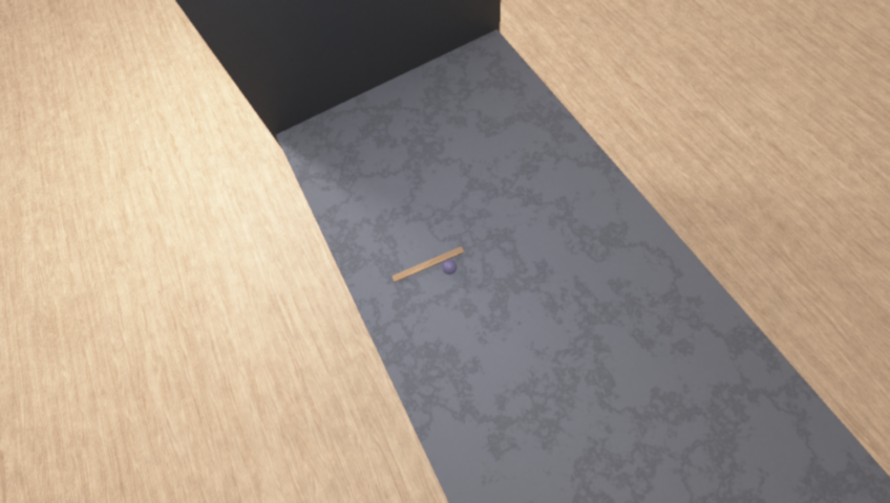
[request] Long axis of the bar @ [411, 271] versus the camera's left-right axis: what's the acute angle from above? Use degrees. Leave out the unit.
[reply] 23
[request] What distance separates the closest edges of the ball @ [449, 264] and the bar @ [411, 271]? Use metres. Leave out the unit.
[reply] 0.013
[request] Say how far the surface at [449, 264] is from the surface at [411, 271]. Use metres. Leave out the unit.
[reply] 0.111
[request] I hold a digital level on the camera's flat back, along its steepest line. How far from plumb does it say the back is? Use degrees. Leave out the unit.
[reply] 66
